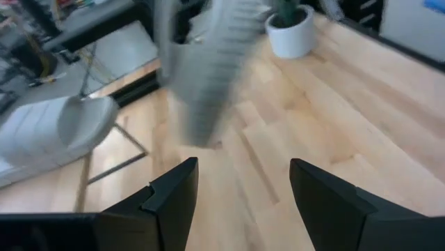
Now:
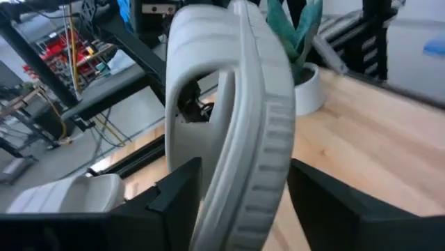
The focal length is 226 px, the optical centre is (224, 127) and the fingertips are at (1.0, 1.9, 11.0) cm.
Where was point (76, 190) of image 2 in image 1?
[71, 112]
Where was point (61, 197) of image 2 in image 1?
[56, 116]
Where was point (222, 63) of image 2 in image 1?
out of view
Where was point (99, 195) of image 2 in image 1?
[92, 116]
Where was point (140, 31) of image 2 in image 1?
out of view
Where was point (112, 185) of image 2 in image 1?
[105, 106]
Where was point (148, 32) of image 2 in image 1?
out of view
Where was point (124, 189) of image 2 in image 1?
[115, 118]
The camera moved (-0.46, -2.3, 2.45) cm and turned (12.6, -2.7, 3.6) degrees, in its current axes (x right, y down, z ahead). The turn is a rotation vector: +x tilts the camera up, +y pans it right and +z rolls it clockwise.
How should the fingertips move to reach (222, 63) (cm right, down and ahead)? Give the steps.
In image 1: out of view, so can't triangulate
Depth by eye ≈ 9.4 cm
Right of the camera = (x - centre x) * depth / focal length = (222 - 224) * 9.4 / 226 = -0.1 cm
Down from the camera = (y - centre y) * depth / focal length = (63 - 127) * 9.4 / 226 = -2.7 cm
From the fingertips = (right, down, depth) - fingertips = (-0.1, -2.7, 9.4) - (1.0, 1.9, 11.0) = (-1.1, -4.6, -1.6) cm
Between the fingers? no
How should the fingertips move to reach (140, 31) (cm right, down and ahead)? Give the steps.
In image 1: out of view, so can't triangulate
Depth by eye ≈ 26.2 cm
Right of the camera = (x - centre x) * depth / focal length = (140 - 224) * 26.2 / 226 = -9.7 cm
Down from the camera = (y - centre y) * depth / focal length = (31 - 127) * 26.2 / 226 = -11.1 cm
From the fingertips = (right, down, depth) - fingertips = (-9.7, -11.1, 26.2) - (1.0, 1.9, 11.0) = (-10.7, -13.0, 15.2) cm
Between the fingers? no
